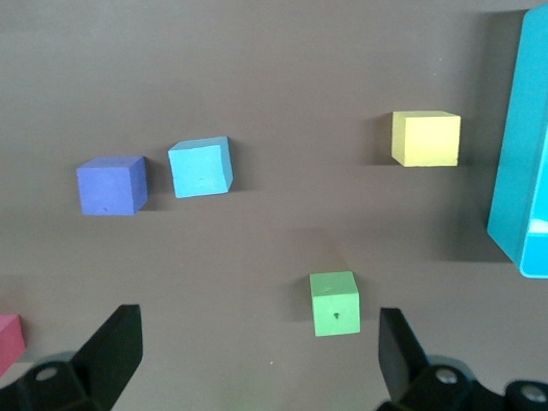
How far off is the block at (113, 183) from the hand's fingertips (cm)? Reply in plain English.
About 37.5 cm from the block at (113, 183).
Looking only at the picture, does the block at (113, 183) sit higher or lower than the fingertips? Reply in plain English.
The block at (113, 183) is higher in the picture.
